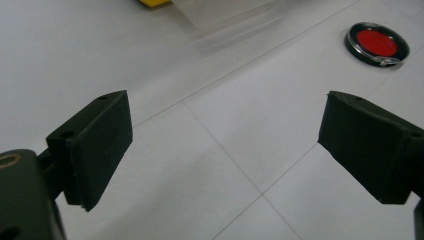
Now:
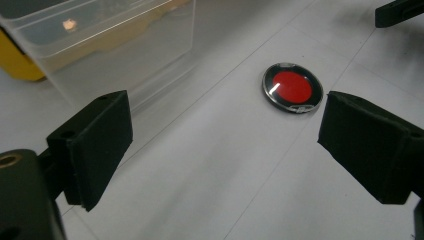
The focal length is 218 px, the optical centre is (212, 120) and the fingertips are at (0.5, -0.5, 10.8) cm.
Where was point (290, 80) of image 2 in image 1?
[374, 37]
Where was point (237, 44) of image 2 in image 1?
[321, 5]
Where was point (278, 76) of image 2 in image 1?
[362, 33]
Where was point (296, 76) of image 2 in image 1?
[380, 35]
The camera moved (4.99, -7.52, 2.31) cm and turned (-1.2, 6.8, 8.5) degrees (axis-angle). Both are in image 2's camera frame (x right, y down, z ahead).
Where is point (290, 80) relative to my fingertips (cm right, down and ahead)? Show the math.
Same point in image 1: (374, 37)
Lens distortion: small
With the camera's turn undone = (374, 37) rotated by (1.2, -6.8, -8.5) degrees = (325, 18)
Parallax in y = 18 − 80 = -62 px
Pixels from centre = 18 − 120 = -102 px
Depth = (focal length × move down − pixels from centre × move ahead) / parallax = (218 × (-7.52) − (-102) × 2.31) / (-62) = (-1639.36 − (-235.62)) / (-62) = -1403.74 / (-62) = 22.6 cm
Right of the camera = (x − centre x) × depth / focal length = (290 − 212) × 22.6 / 218 = 8.1 cm
Down from the camera = (y − centre y) × depth / focal length = (80 − 120) × 22.6 / 218 = -4.1 cm
From the fingertips = (right, down, depth) − fingertips = (8.1, -4.1, 22.6) − (0.5, -0.5, 10.8) = (7.6, -3.6, 11.8) cm
Is that point where the fingertips would close? no
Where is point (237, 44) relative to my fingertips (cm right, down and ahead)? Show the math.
Same point in image 1: (321, 5)
Lens distortion: small
With the camera's turn undone = (321, 5) rotated by (1.2, -6.8, -8.5) degrees = (274, -8)
Parallax in y = -8 − 44 = -52 px
Pixels from centre = -8 − 120 = -128 px
Depth = (focal length × move down − pixels from centre × move ahead) / parallax = (218 × (-7.52) − (-128) × 2.31) / (-52) = (-1639.36 − (-295.68)) / (-52) = -1343.68 / (-52) = 25.8 cm
Right of the camera = (x − centre x) × depth / focal length = (237 − 212) × 25.8 / 218 = 3.0 cm
Down from the camera = (y − centre y) × depth / focal length = (44 − 120) × 25.8 / 218 = -9.0 cm
From the fingertips = (right, down, depth) − fingertips = (3.0, -9.0, 25.8) − (0.5, -0.5, 10.8) = (2.5, -8.5, 15.0) cm
Is that point where the fingertips would close? no
